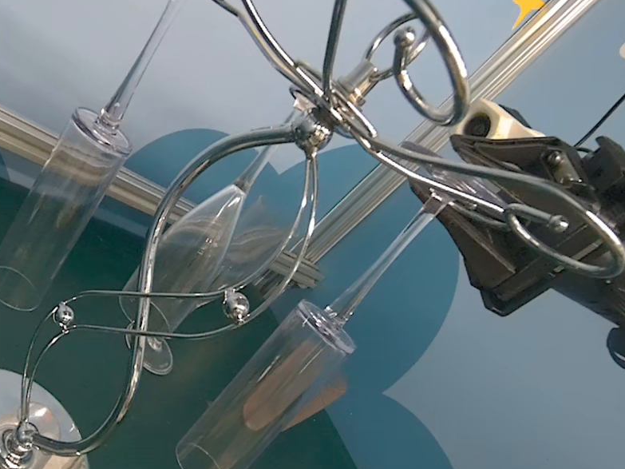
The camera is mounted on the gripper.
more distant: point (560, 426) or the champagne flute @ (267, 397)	point (560, 426)
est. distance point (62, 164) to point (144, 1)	0.298 m
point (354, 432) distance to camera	0.900 m
